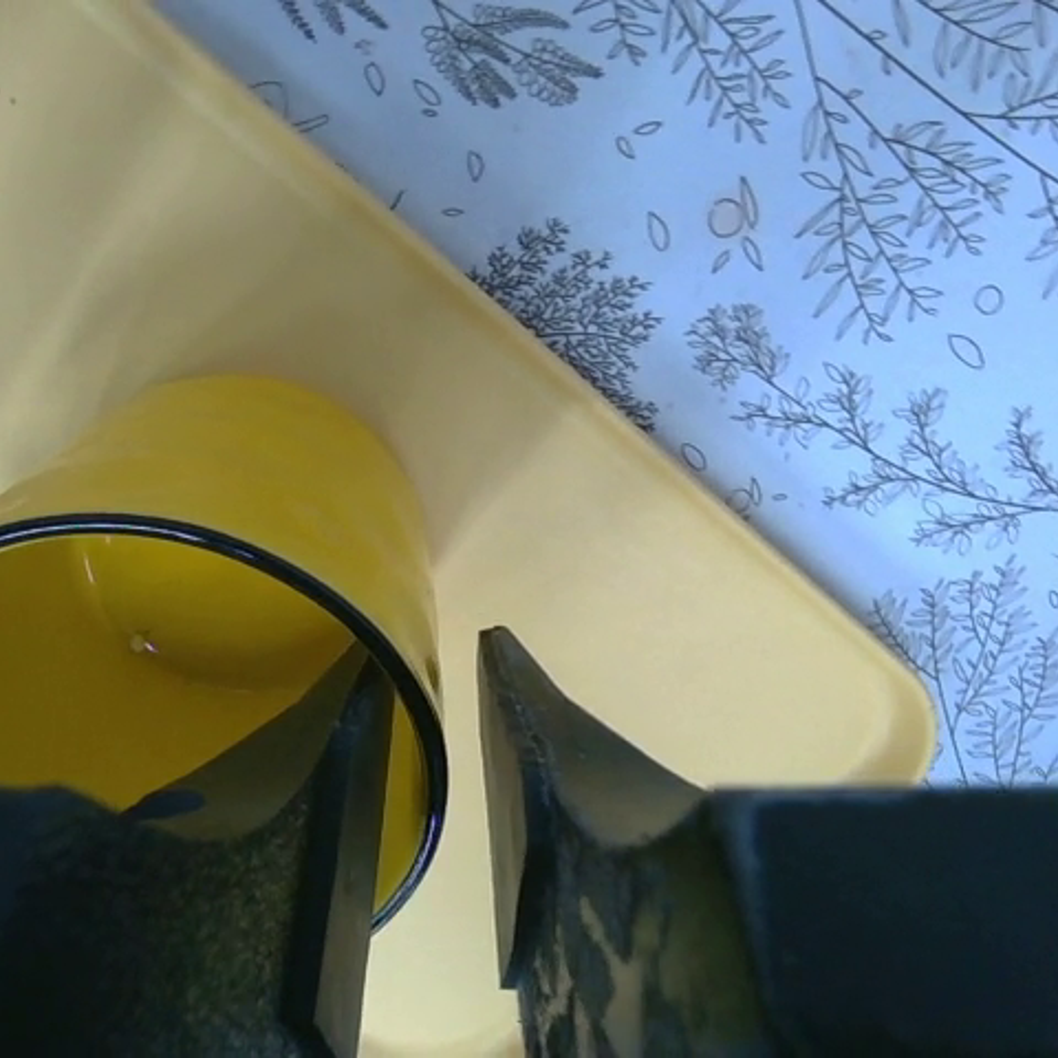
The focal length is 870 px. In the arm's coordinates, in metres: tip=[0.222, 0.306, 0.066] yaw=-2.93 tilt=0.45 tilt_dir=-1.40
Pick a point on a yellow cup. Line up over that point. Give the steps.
Yellow cup: pixel (201, 474)
Where the gripper would land: (435, 646)
Offset right in the picture ≈ -0.034 m
Offset up in the picture ≈ 0.035 m
Picture right, in the arm's axes = (cos(yaw), sin(yaw)) = (cos(-2.93), sin(-2.93)) = (-0.978, -0.210)
Picture up, in the arm's axes = (-sin(yaw), cos(yaw)) = (0.210, -0.978)
Move = offset right · picture right + offset up · picture up = -0.034 · (-0.978, -0.210) + 0.035 · (0.210, -0.978) = (0.041, -0.027) m
New position = tip + move = (0.222, 0.306) + (0.041, -0.027) = (0.263, 0.279) m
Length of the move = √(0.041² + (-0.027)²) = 0.049 m
Lined up before the move (within 0.02 m)? 0.049 ≥ 0.02, so no
